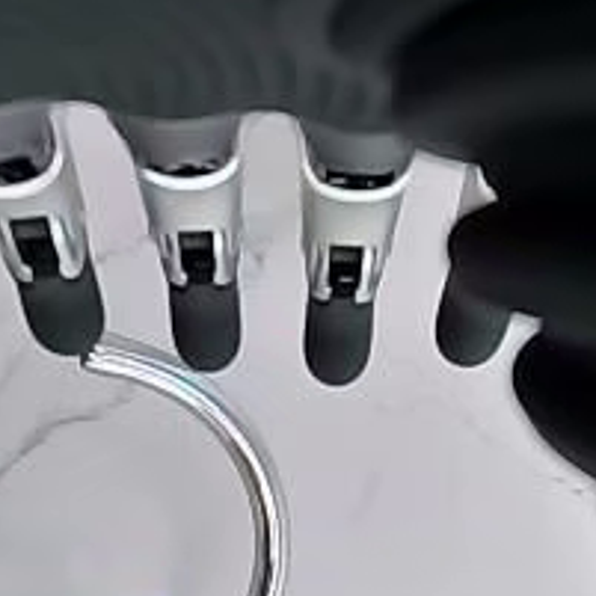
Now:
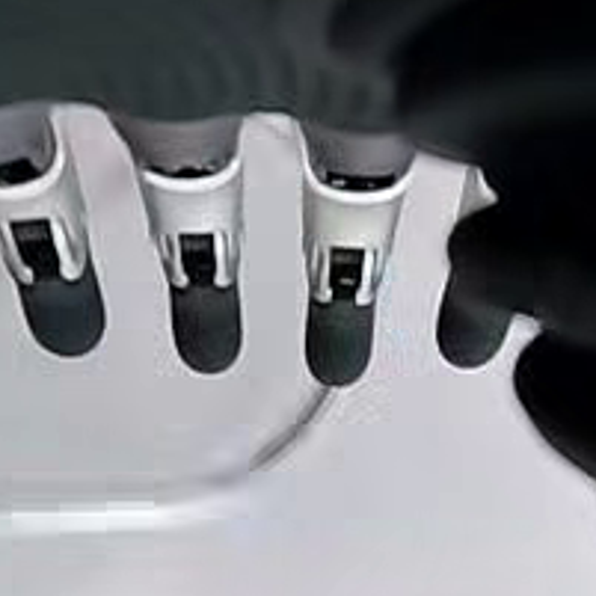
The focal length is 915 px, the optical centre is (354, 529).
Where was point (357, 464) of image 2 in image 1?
out of view
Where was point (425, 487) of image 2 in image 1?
out of view
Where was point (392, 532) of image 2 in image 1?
out of view
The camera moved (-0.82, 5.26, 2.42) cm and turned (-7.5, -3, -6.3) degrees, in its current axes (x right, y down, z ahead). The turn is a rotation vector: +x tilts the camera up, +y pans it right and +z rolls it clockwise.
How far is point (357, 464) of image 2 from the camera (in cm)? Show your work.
In image 1: out of view, so can't triangulate
Estimated depth ≈ 58.0 cm
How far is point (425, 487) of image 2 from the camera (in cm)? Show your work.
In image 1: out of view, so can't triangulate
Estimated depth ≈ 59.7 cm
